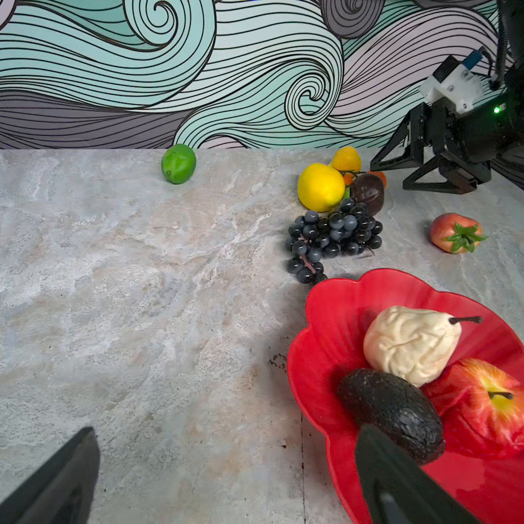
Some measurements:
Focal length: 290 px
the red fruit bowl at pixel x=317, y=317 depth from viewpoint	0.29 metres.
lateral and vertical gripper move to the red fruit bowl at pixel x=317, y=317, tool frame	Right: 0.09 metres, down: 0.09 metres.
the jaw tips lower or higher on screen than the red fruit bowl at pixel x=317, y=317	Lower.
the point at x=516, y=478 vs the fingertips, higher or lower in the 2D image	Lower.
